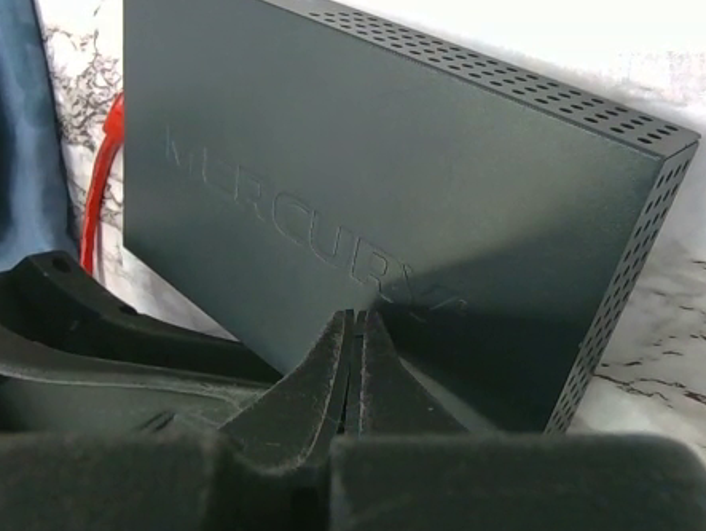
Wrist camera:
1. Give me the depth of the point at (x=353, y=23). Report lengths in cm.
14.1 centimetres
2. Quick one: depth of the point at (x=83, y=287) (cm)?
23.3 centimetres
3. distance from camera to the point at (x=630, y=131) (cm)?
10.5 centimetres
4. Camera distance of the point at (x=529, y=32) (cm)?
13.0 centimetres
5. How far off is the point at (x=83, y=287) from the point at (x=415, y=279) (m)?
0.146 metres
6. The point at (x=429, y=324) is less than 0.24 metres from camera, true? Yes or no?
yes
